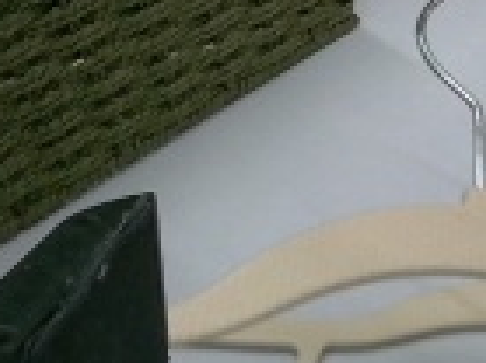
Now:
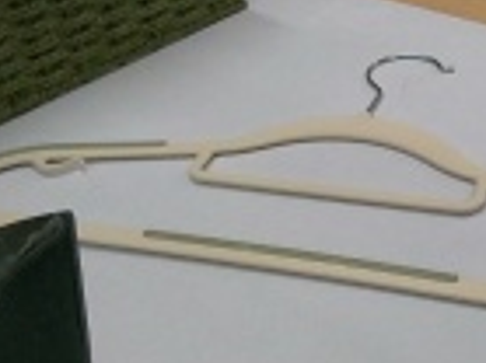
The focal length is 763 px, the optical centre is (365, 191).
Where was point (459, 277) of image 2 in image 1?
out of view
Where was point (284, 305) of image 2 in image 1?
out of view
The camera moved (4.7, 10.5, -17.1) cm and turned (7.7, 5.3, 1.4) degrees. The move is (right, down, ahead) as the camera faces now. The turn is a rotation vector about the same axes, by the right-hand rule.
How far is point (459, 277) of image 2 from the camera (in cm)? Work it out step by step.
In image 1: out of view, so can't triangulate
Estimated depth ≈ 32.0 cm
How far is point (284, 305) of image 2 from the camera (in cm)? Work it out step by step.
In image 1: out of view, so can't triangulate
Estimated depth ≈ 31.6 cm
